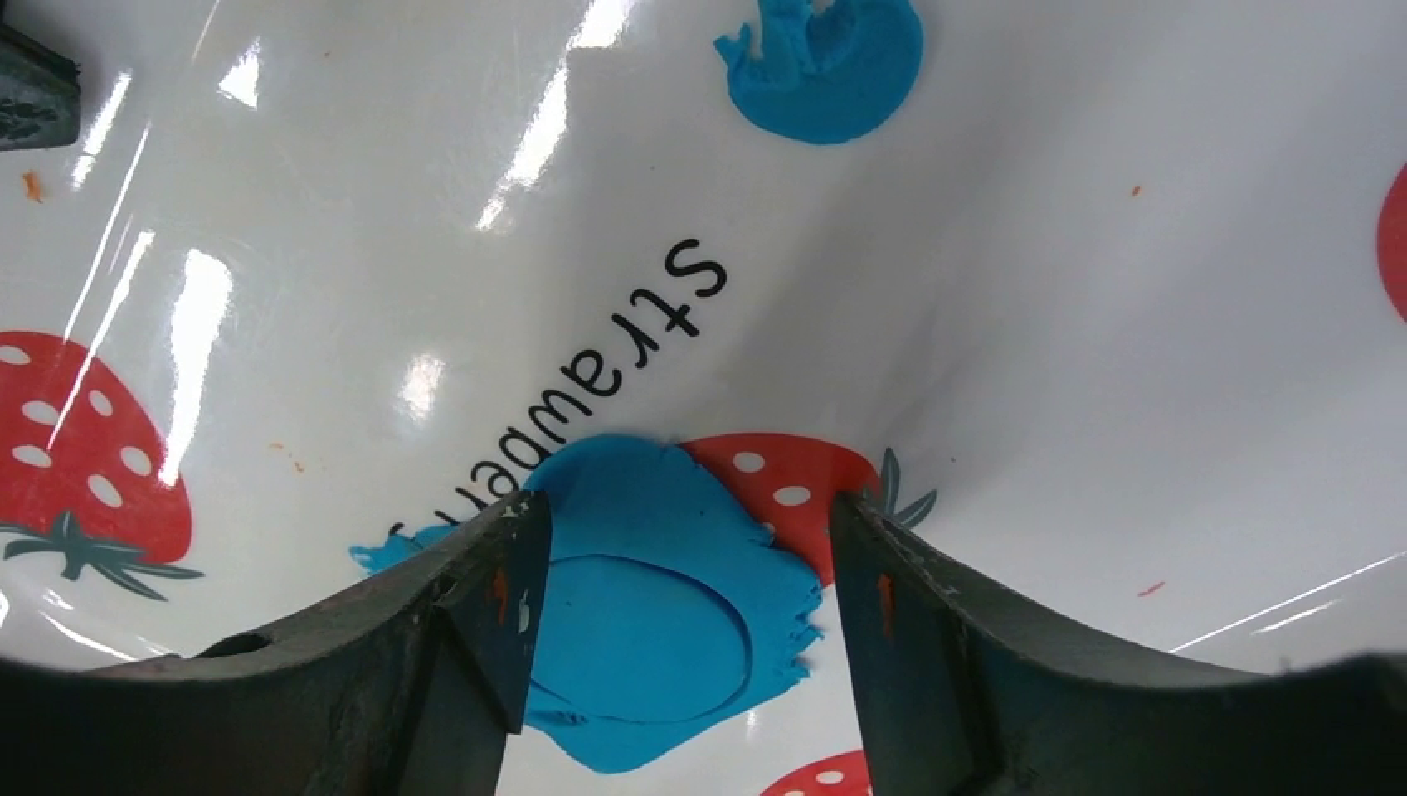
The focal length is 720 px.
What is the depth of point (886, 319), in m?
0.126
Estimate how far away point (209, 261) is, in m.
0.132
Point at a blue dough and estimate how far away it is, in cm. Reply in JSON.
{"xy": [818, 92], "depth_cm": 10.6}
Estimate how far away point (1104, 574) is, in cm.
15.4
